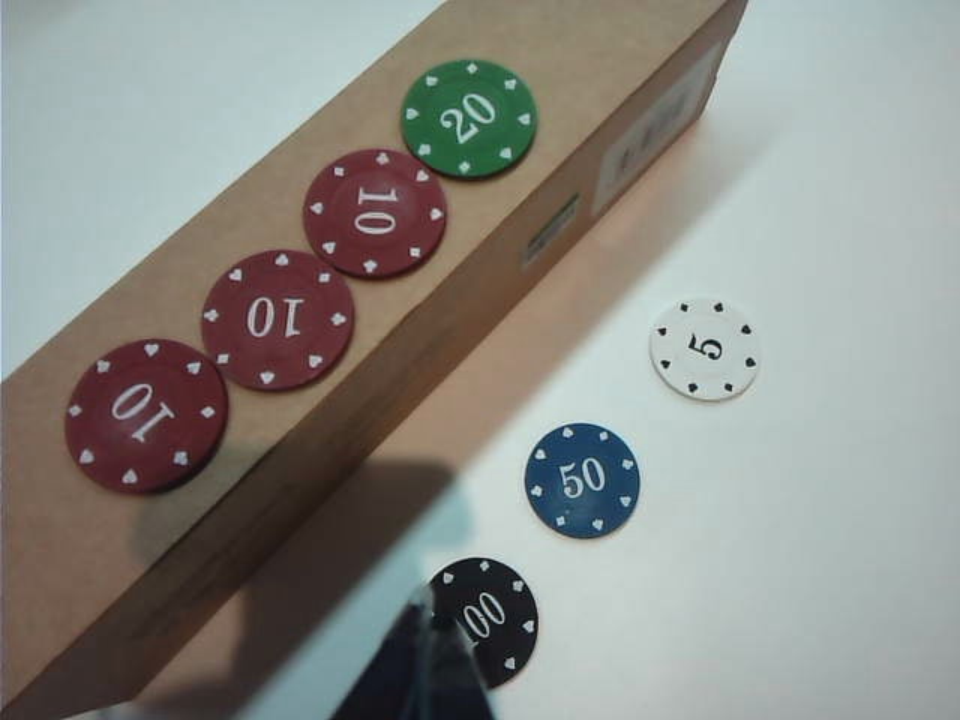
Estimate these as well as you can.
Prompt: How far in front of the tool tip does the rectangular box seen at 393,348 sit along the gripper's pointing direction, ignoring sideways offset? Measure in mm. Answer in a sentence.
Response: The approach depth from the fingertips to the rectangular box seen at 393,348 is about 98 millimeters.

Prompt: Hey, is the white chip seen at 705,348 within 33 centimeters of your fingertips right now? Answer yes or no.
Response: Yes.

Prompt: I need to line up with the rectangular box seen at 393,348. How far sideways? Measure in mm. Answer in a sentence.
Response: The left/right displacement of the rectangular box seen at 393,348 relative to the tool tip is 19 millimeters to the left.

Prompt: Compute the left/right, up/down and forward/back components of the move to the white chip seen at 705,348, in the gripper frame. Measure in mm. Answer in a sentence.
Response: The fingertips will meet the white chip seen at 705,348 after a gripper-frame move of 84 millimeters to the right, 35 millimeters down and 151 millimeters forward.

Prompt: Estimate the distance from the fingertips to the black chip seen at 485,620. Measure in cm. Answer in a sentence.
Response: The straight-line distance between the gripper tips and the black chip seen at 485,620 is 12.9 centimeters.

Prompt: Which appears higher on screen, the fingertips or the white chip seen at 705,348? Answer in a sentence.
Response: In the photo, the white chip seen at 705,348 appears higher than the fingertips.

